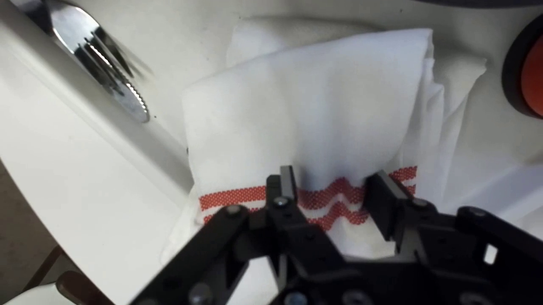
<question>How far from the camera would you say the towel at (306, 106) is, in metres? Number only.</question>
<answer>0.158</answer>
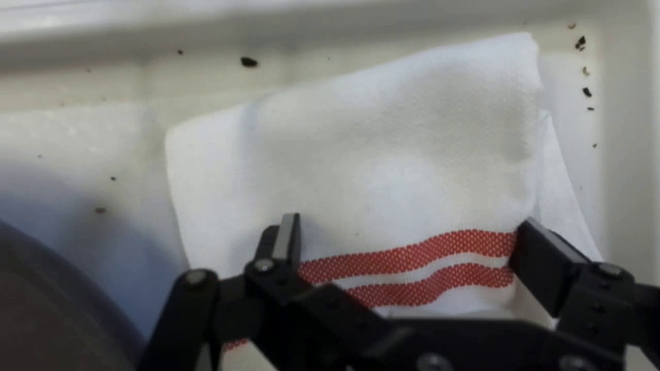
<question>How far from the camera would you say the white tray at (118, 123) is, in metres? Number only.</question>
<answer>0.166</answer>
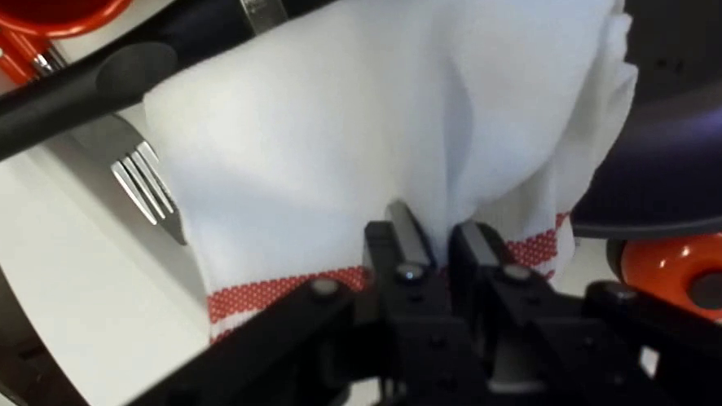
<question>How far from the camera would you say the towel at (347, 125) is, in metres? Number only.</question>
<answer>0.165</answer>
